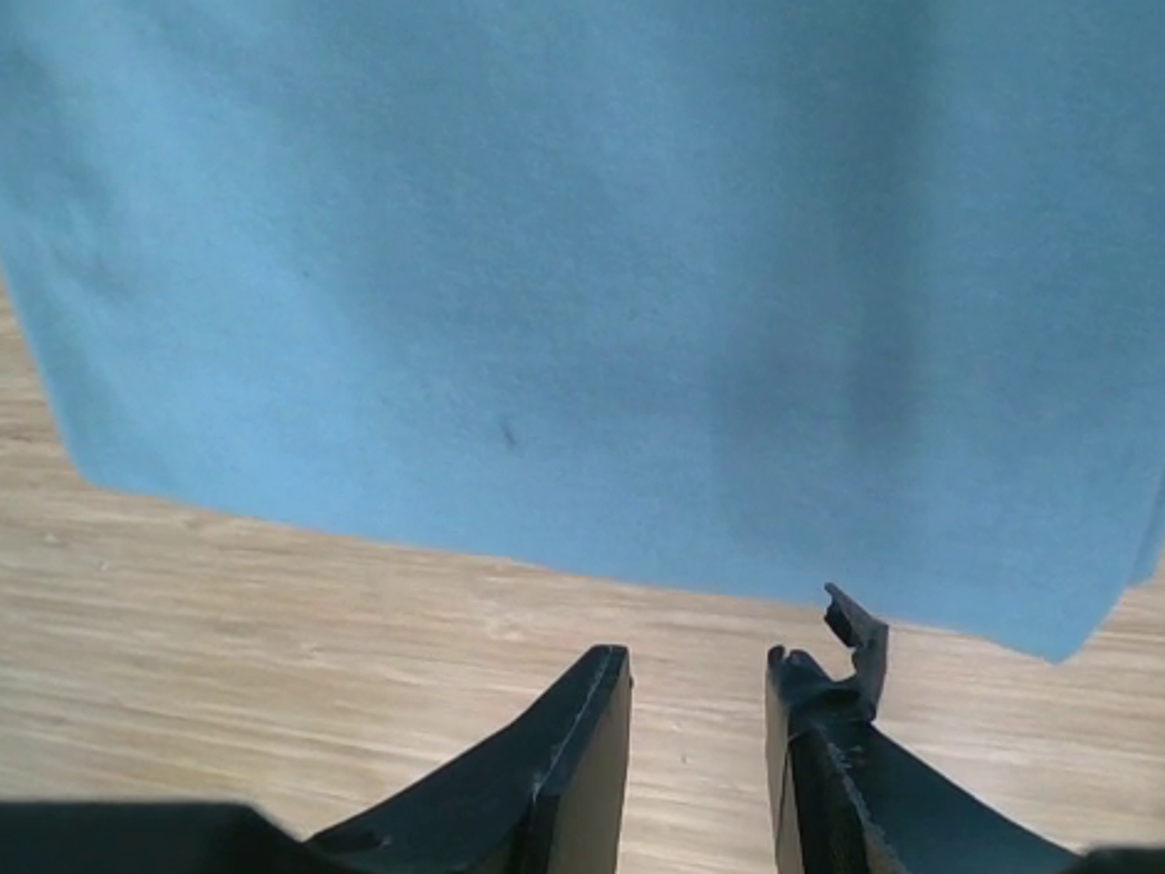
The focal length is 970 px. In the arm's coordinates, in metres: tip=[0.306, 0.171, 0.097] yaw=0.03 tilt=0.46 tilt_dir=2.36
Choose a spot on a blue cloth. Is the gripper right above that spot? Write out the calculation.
Blue cloth: at (739, 277)
Going straight down, the gripper lands at: (813, 463)
Offset right in the image ≈ -0.017 m
Offset up in the image ≈ 0.040 m
Image right, in the arm's axes = (cos(yaw), sin(yaw)) = (cos(0.03), sin(0.03)) = (1.000, 0.030)
Image up, in the arm's axes = (-sin(yaw), cos(yaw)) = (-0.030, 1.000)
Move = offset right × image right + offset up × image up = -0.017 × (1.000, 0.030) + 0.040 × (-0.030, 1.000) = (-0.018, 0.039) m
Target = tip + move = (0.306, 0.171) + (-0.018, 0.039) = (0.288, 0.210) m
Distance to move = √((-0.018)² + 0.039²) = 0.043 m
Lined up (within 0.02 m)? 0.043 ≥ 0.02, so no
